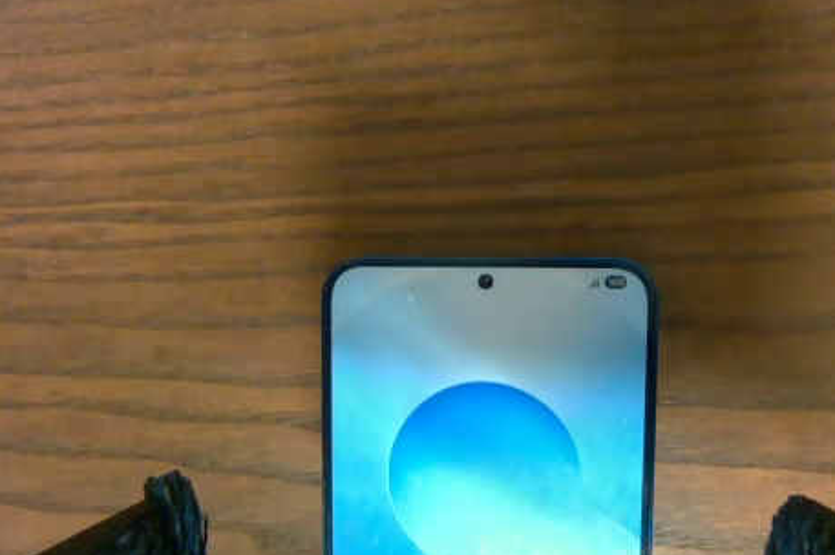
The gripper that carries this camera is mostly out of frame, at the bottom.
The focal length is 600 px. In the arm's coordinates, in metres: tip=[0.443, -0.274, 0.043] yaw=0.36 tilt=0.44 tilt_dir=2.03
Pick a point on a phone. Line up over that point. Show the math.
Phone: at (490, 353)
Spot straight below the gripper: (487, 472)
Gap right in the image ≈ 0.000 m
Gap up in the image ≈ 0.027 m
Image right, in the arm's axes = (cos(yaw), sin(yaw)) = (cos(0.36), sin(0.36)) = (0.936, 0.352)
Image up, in the arm's axes = (-sin(yaw), cos(yaw)) = (-0.352, 0.936)
Move = gap right · image right + gap up · image up = 0.000 · (0.936, 0.352) + 0.027 · (-0.352, 0.936) = (-0.010, 0.025) m
New position = tip + move = (0.443, -0.274) + (-0.010, 0.025) = (0.433, -0.249) m
Length of the move = √((-0.010)² + 0.025²) = 0.027 m
Already lined up (within 0.02 m)? 0.027 ≥ 0.02, so no
